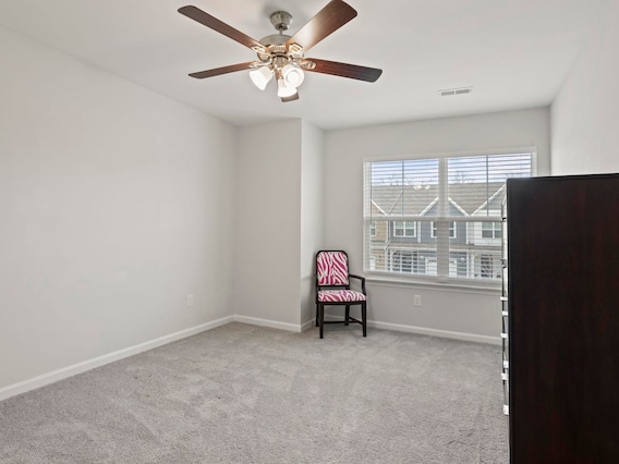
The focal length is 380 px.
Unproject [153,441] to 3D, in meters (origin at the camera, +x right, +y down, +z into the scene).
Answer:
(-0.89, 1.19, 2.13)

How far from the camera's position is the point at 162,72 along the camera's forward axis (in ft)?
10.6

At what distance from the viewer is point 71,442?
6.93ft

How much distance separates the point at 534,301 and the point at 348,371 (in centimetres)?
194

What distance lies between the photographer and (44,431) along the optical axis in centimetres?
222

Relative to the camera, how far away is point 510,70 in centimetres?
302

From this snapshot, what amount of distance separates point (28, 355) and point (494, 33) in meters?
3.96

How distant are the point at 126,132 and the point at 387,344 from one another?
3.30m

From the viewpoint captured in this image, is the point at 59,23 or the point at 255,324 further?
the point at 255,324

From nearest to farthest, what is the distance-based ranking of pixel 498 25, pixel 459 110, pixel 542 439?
pixel 542 439 < pixel 498 25 < pixel 459 110

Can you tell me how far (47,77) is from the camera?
9.32 ft

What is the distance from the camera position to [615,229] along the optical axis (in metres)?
1.51

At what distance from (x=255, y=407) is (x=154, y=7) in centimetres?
262

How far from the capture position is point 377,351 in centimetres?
373

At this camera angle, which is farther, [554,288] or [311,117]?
[311,117]

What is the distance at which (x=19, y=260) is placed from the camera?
269cm

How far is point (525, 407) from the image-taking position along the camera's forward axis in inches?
61.8

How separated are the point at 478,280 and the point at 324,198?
6.90ft

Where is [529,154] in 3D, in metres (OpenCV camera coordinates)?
(2.31, -0.82, 3.94)

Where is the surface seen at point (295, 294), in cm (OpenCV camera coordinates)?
(-16, 74, 445)

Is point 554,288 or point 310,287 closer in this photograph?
point 554,288

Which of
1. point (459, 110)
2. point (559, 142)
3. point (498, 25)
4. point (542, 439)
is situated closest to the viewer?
point (542, 439)

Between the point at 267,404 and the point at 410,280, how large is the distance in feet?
8.09
